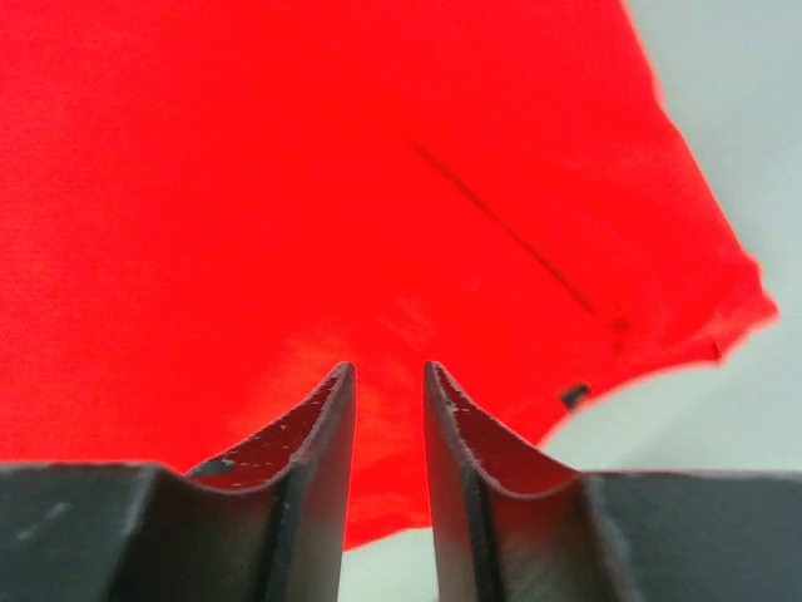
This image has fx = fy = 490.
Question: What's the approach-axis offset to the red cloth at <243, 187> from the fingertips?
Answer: 8.4 centimetres along the approach axis.

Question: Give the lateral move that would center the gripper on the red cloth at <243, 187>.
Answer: About 6.0 centimetres to the left, I think.

